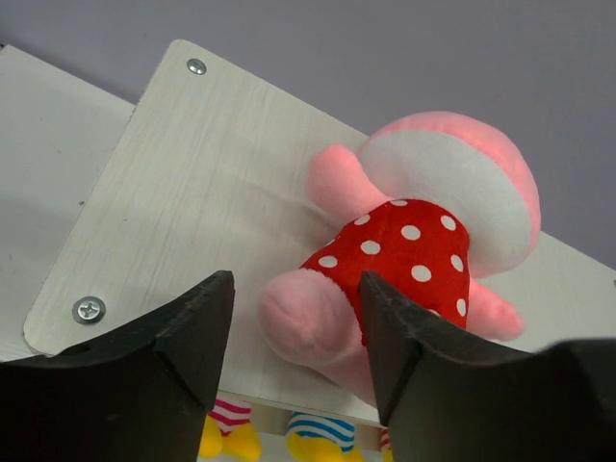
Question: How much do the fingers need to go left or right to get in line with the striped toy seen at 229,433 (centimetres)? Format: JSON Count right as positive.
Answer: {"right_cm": -7.4}

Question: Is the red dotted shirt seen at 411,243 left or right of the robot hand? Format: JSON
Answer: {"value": "right"}

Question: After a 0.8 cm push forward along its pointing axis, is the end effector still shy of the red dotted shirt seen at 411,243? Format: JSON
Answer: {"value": true}

